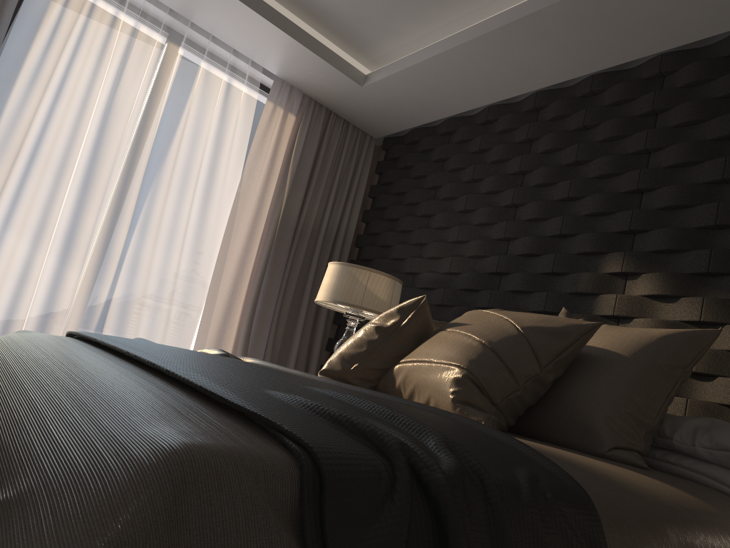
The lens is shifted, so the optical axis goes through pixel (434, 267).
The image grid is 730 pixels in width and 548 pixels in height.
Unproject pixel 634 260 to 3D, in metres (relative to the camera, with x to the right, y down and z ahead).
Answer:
(0.88, -0.03, 2.76)

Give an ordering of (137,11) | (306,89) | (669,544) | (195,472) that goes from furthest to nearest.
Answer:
(306,89) → (137,11) → (669,544) → (195,472)

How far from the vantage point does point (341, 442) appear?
32.7 inches

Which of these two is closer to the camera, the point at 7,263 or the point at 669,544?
the point at 669,544

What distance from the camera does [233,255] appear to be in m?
4.12

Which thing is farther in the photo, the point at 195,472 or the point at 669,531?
the point at 669,531

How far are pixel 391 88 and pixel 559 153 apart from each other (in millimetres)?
1294

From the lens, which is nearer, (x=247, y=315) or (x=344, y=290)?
(x=344, y=290)

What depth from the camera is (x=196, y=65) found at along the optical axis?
389cm

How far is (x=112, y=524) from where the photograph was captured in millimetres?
587

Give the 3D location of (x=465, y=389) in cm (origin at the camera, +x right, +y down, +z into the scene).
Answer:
(9, 34, 177)

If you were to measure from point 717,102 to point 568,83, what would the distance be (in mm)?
1042

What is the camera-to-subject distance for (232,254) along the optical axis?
4.12 metres

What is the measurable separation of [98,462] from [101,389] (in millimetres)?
310

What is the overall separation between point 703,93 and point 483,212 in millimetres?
1329

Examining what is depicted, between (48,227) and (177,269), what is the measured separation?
0.75 metres

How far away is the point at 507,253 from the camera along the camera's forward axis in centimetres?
345

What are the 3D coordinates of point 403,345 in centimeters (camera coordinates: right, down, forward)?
(-10, 27, 214)

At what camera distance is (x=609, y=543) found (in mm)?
1076

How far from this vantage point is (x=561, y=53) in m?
3.22

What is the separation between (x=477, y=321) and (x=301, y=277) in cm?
277

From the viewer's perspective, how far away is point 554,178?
330 cm

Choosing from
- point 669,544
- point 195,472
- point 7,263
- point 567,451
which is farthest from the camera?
point 7,263
